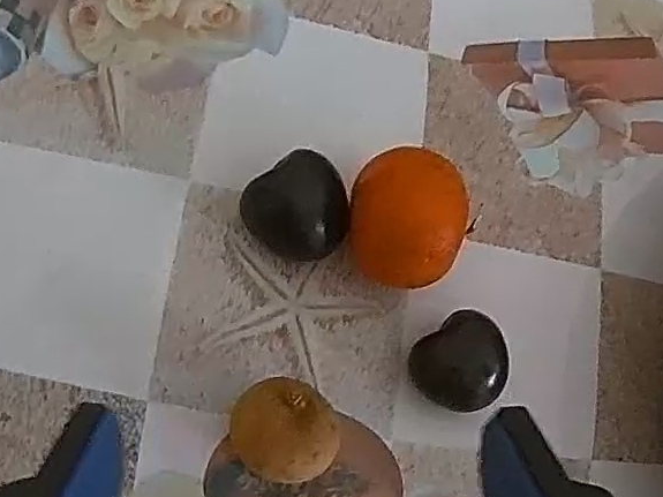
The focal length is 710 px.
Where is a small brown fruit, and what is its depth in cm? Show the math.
Location: (284, 429)
Edges: (243, 393), (322, 472)
Span in the image = sqrt((322 - 243)^2 + (472 - 393)^2) = 112 px
Physical span: about 2.6 cm
Distance from the camera = focal length * physical span / span in the image = 710 * 2.6 / 112 = 16.5 cm
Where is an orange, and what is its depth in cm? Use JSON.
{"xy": [407, 216], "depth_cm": 17.1}
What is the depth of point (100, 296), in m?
0.180
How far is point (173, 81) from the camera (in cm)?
20.2
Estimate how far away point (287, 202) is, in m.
0.177
